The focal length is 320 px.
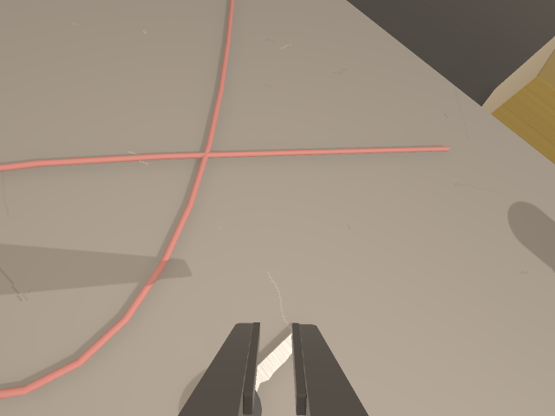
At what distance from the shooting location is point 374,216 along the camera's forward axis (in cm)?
17.7

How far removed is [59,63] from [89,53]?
0.055 feet

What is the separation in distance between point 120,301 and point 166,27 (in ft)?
0.547

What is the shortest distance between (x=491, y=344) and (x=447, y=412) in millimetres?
43

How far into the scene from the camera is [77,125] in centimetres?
15.9

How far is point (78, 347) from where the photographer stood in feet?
0.400

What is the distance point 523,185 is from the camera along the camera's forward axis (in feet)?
0.702

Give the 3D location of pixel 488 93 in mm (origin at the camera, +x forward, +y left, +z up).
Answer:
(1675, -1114, 606)

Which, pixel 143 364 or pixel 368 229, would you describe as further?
pixel 368 229

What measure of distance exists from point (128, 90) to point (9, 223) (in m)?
0.087

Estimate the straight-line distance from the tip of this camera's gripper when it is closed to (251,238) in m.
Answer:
0.059

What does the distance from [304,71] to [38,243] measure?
177mm

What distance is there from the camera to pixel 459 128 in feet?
0.732

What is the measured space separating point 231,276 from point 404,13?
214.1cm

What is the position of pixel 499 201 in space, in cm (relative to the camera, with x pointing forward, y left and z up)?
(20.3, -14.2, 0.4)

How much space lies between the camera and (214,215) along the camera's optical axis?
0.512 feet

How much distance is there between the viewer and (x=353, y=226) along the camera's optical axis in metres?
0.171

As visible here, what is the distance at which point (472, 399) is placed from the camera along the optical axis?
0.148 metres

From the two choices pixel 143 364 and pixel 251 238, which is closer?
pixel 143 364

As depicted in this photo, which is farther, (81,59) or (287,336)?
(81,59)

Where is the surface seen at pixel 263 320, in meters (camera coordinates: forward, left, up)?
(0.141, 0.006, -0.050)

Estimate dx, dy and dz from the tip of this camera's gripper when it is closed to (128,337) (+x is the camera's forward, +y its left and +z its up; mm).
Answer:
(24, 59, -12)

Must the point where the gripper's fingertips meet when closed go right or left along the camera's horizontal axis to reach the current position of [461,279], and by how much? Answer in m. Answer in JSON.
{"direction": "right", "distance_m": 0.101}

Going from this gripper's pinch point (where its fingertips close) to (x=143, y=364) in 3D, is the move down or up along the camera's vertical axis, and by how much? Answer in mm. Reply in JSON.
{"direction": "down", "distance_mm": 22}

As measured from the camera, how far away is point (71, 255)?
134 millimetres
